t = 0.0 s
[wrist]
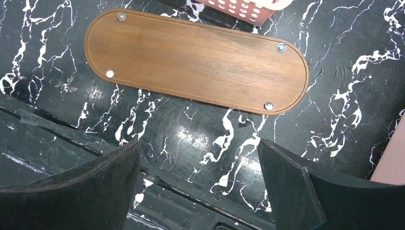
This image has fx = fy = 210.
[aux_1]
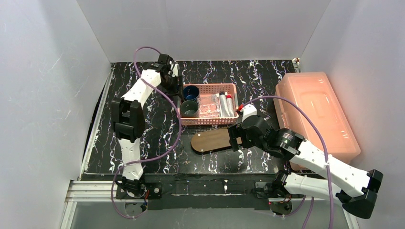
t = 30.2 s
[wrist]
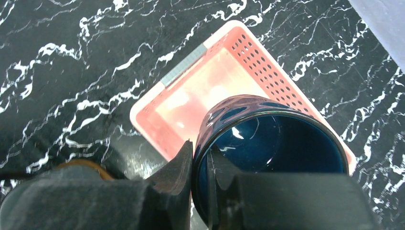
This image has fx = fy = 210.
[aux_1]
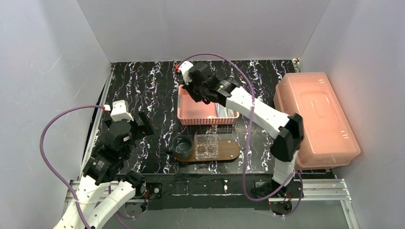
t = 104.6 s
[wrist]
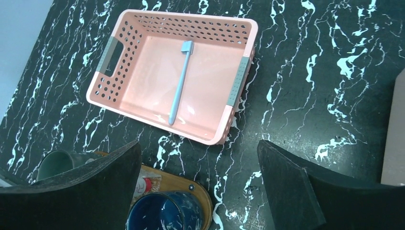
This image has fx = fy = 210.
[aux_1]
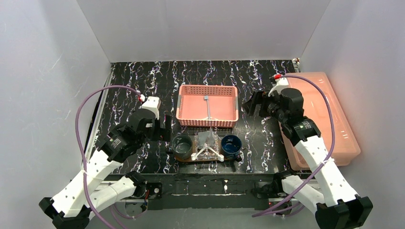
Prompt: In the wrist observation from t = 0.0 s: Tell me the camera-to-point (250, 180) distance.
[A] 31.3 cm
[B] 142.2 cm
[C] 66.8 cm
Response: [A] 31.3 cm

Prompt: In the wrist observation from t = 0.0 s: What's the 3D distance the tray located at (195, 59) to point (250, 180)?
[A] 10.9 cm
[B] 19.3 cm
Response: [B] 19.3 cm

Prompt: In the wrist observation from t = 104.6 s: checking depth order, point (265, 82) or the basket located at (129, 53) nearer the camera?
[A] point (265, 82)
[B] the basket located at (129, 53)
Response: [A] point (265, 82)

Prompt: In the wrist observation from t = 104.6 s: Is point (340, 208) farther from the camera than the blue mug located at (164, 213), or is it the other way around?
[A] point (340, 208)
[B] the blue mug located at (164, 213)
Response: [B] the blue mug located at (164, 213)

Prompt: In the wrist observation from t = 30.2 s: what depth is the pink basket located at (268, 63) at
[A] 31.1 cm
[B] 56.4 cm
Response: [A] 31.1 cm

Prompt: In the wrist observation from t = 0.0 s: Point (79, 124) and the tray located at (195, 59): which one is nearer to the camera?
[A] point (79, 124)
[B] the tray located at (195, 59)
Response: [B] the tray located at (195, 59)

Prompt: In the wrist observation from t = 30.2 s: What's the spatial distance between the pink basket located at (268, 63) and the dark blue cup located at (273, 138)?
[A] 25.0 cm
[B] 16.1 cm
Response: [B] 16.1 cm

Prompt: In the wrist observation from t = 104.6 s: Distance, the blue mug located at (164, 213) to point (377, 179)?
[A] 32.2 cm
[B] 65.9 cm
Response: [A] 32.2 cm

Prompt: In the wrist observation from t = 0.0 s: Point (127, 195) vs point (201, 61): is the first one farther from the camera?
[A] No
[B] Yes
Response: [A] No

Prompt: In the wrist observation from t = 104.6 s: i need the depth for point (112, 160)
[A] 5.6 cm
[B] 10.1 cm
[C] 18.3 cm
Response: [B] 10.1 cm

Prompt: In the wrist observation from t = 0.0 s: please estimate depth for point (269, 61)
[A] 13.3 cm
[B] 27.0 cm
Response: [B] 27.0 cm

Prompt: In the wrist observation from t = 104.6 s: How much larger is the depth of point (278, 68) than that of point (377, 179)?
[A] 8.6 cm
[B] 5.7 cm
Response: [A] 8.6 cm

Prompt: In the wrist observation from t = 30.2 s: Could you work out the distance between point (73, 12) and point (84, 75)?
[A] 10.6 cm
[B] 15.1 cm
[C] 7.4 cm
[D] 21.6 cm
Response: [A] 10.6 cm

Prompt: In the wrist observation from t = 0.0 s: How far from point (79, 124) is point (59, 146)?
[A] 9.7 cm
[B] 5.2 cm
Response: [B] 5.2 cm

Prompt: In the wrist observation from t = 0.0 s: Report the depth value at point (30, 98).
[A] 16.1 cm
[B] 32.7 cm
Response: [B] 32.7 cm

